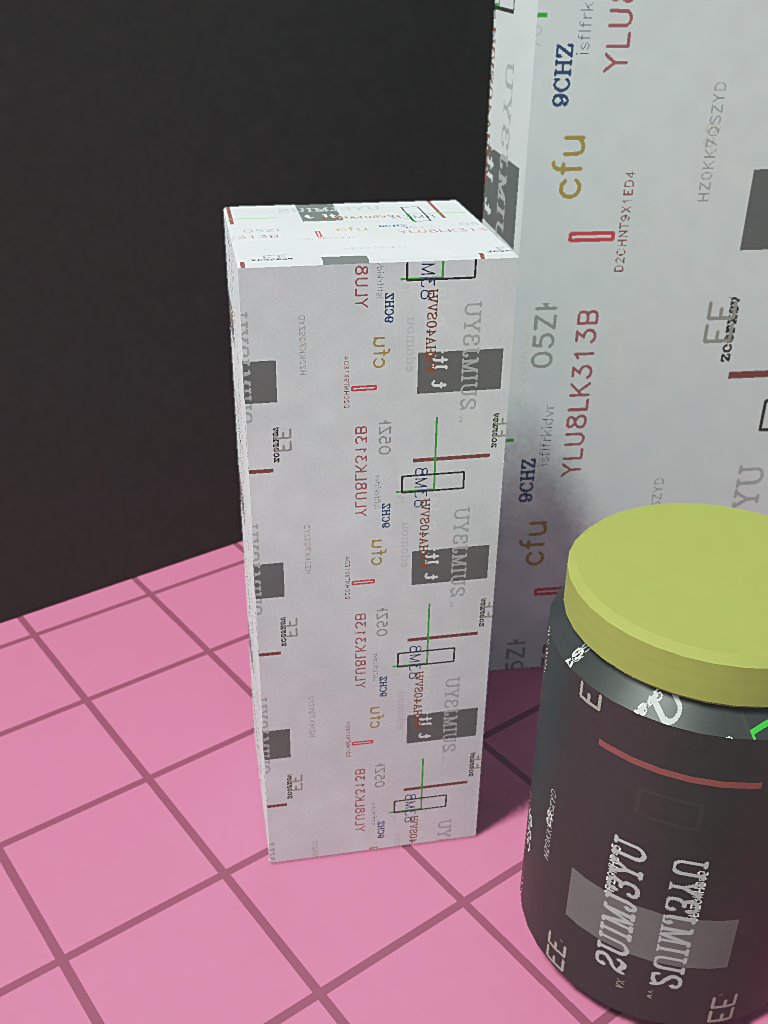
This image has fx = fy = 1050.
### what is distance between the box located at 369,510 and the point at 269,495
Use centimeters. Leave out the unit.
2.9

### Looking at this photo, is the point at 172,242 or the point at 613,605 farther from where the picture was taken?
point at 172,242

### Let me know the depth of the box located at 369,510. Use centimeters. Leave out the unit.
29.6

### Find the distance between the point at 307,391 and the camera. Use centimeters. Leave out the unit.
27.5

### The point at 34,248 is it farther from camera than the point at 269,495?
yes

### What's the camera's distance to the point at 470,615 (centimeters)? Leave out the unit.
32.0

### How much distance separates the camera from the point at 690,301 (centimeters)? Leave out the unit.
38.0

